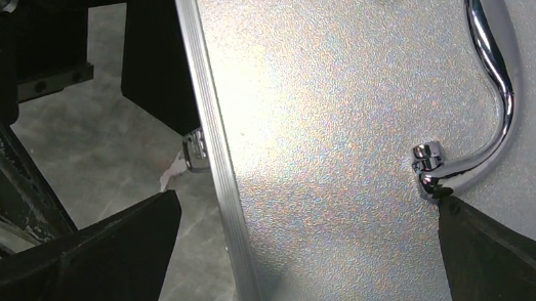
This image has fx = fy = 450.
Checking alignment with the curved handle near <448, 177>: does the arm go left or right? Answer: Horizontally, the curved handle near <448, 177> is offset from the gripper to the right.
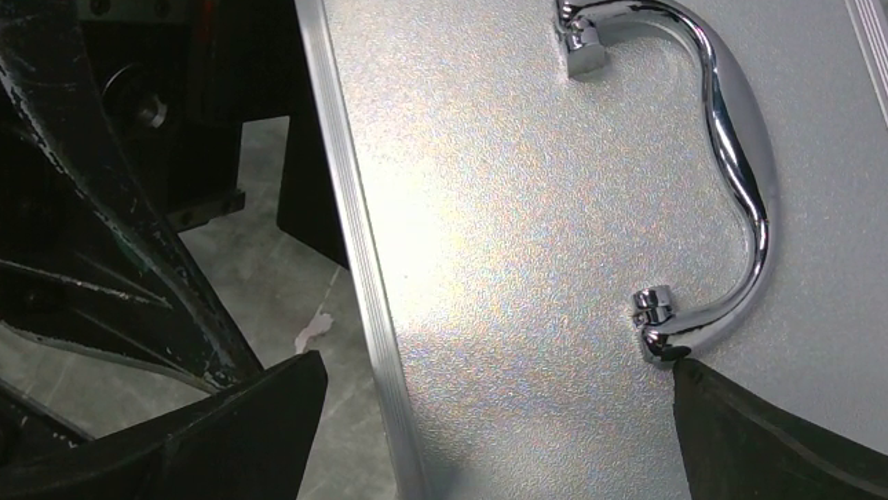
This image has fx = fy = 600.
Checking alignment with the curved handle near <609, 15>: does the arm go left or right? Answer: Horizontally, the curved handle near <609, 15> is offset from the gripper to the right.
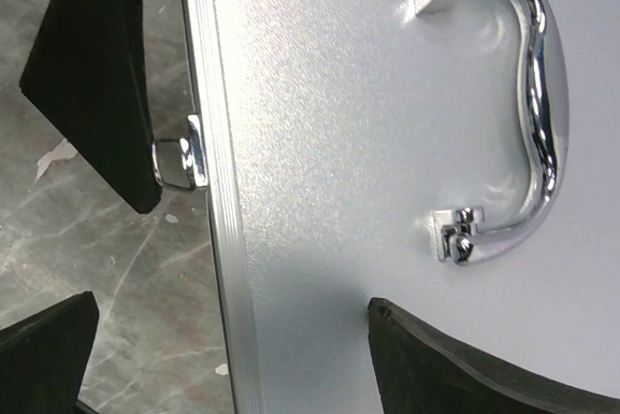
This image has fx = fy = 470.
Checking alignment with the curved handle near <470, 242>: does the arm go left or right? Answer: Horizontally, the curved handle near <470, 242> is offset from the gripper to the right.
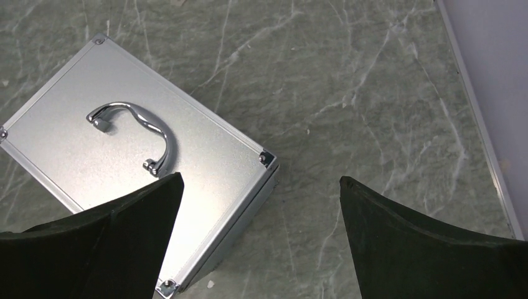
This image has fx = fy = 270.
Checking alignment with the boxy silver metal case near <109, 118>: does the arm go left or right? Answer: Horizontally, the boxy silver metal case near <109, 118> is offset from the gripper to the left.
